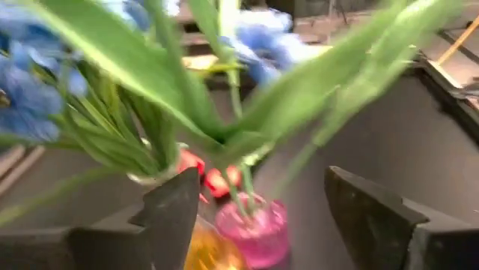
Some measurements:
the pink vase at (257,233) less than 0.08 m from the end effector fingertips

nope

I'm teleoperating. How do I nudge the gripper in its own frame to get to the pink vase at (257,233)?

right 0.001 m; down 0.099 m; forward 0.073 m

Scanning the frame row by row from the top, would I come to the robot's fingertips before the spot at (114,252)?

yep

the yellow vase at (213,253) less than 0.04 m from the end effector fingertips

nope

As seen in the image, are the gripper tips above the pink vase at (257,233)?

yep

